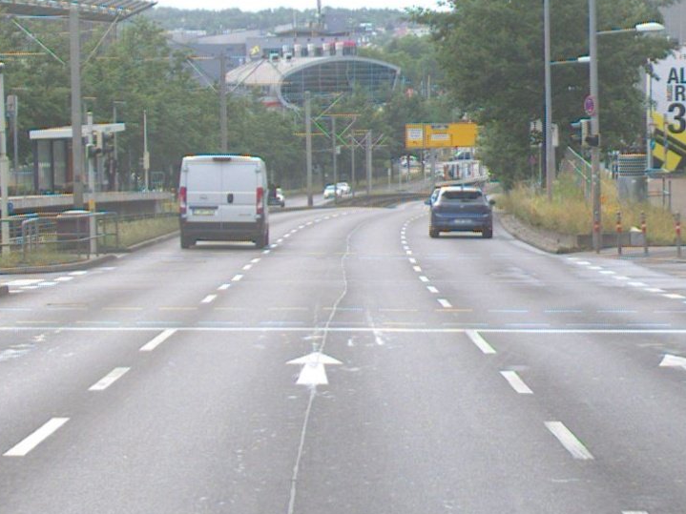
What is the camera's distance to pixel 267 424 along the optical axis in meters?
20.4

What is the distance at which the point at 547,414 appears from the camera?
2147 cm

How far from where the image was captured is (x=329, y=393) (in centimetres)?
2332

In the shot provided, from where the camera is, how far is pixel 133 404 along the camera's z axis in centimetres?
2206

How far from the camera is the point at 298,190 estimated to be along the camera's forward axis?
77.6 meters

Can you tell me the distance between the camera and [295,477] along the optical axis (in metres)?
16.8

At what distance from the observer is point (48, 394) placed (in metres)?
22.9
